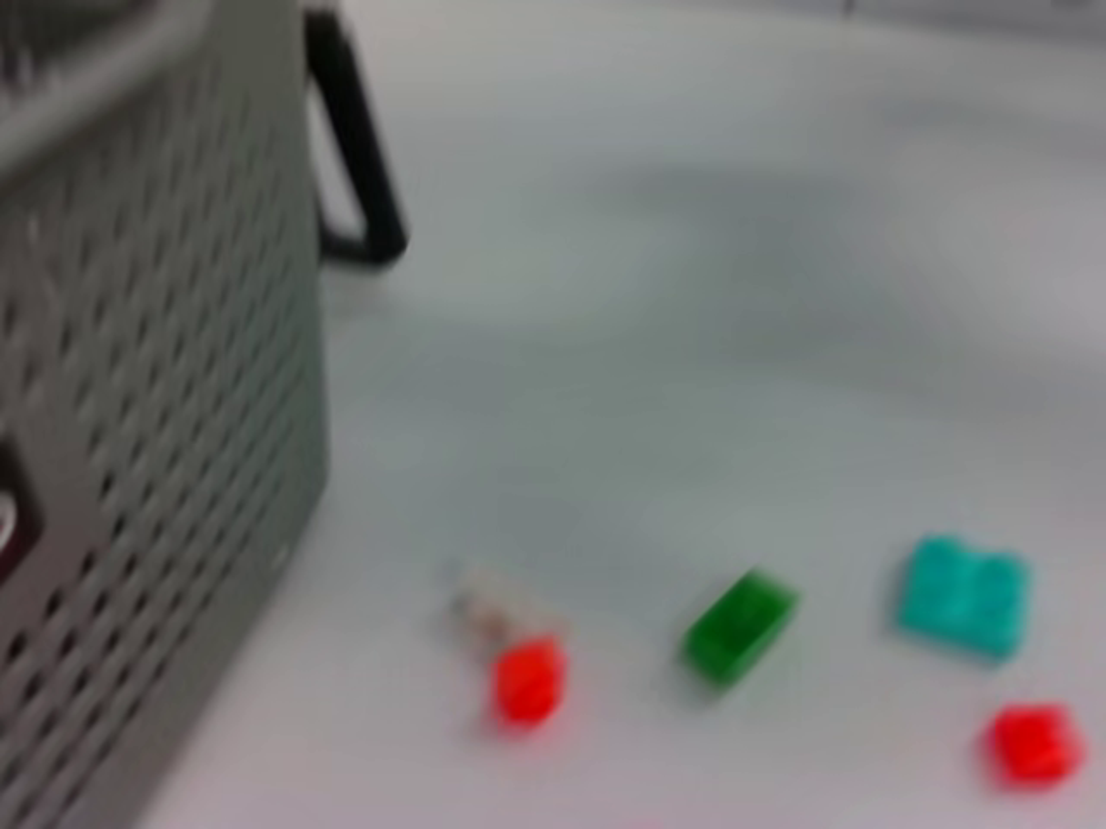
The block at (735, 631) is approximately 1.8 centimetres in width.
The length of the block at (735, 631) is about 3.4 centimetres.
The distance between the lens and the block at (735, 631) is 28.1 centimetres.
